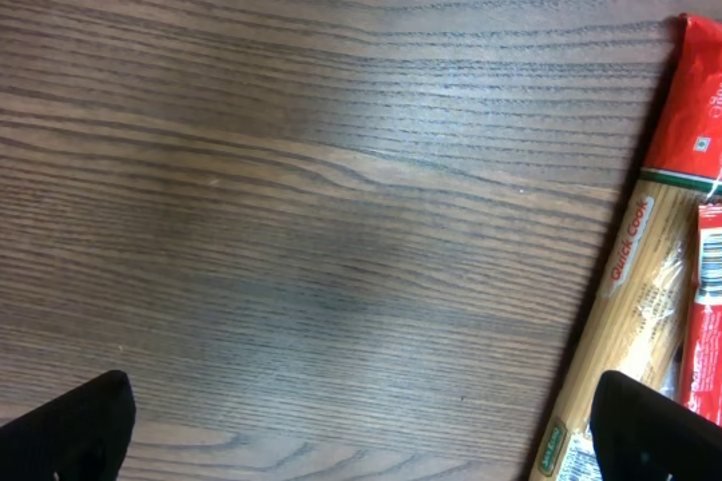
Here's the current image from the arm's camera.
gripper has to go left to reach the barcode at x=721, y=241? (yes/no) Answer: no
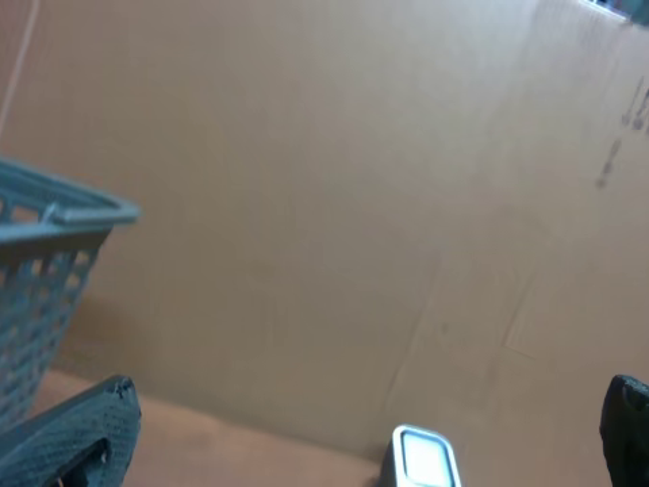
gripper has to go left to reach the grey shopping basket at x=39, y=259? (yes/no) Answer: yes
